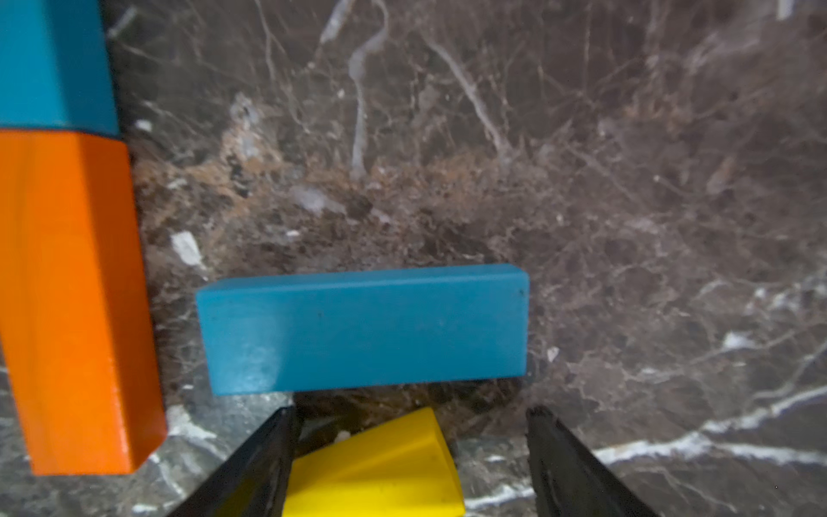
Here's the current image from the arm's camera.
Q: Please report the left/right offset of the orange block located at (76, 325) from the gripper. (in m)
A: 0.088 left
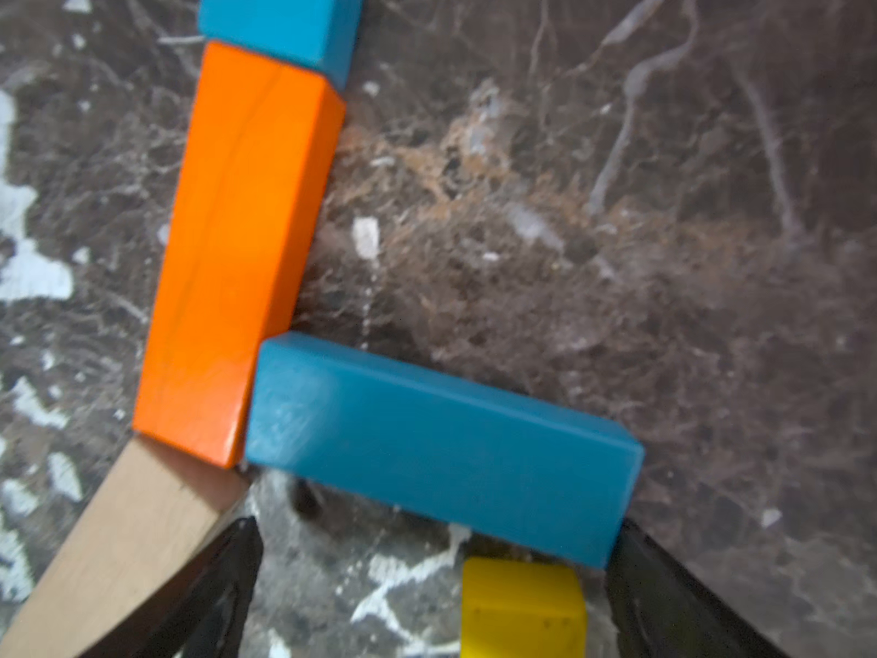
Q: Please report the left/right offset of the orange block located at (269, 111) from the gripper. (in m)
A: 0.035 left
